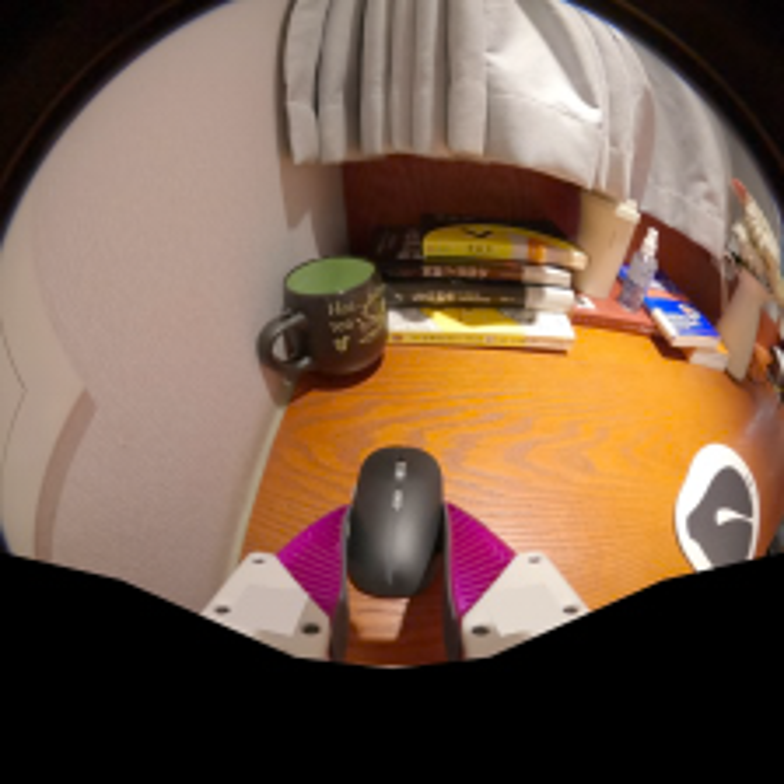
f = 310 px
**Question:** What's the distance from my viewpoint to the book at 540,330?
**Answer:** 299mm

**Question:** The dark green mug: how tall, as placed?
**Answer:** 99mm

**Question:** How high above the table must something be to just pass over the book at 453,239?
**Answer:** 95mm

